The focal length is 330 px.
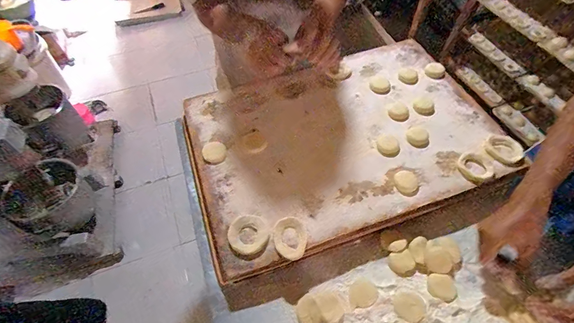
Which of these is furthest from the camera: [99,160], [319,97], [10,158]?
[99,160]

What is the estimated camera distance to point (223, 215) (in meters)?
0.577

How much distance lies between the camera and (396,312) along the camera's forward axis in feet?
1.717

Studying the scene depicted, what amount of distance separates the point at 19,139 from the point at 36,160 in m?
0.153

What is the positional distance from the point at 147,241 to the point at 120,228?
0.149 m

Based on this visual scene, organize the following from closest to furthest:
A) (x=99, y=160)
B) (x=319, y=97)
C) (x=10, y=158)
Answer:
(x=319, y=97) → (x=10, y=158) → (x=99, y=160)

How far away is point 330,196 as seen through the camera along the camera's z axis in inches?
23.55

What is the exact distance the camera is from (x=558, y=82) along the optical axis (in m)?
1.490

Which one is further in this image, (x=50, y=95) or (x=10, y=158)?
(x=50, y=95)

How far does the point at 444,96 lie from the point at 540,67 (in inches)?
46.70

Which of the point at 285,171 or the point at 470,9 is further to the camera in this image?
the point at 470,9

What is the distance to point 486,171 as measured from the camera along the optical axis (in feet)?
1.988

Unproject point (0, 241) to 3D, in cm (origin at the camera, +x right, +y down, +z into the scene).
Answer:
(-111.3, 30.9, 126.5)

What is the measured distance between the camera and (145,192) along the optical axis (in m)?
1.740

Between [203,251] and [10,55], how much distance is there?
121.3cm

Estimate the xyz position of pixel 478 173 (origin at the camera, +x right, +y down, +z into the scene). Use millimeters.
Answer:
(357, 22, 609)

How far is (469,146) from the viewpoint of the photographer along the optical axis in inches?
25.31

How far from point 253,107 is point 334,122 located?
0.187 meters

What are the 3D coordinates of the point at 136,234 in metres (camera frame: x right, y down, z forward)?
(-0.737, 0.358, 1.600)

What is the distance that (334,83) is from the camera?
0.770m

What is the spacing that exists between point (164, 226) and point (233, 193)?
3.905ft

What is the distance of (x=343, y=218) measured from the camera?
0.573m

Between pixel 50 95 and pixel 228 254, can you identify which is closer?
pixel 228 254
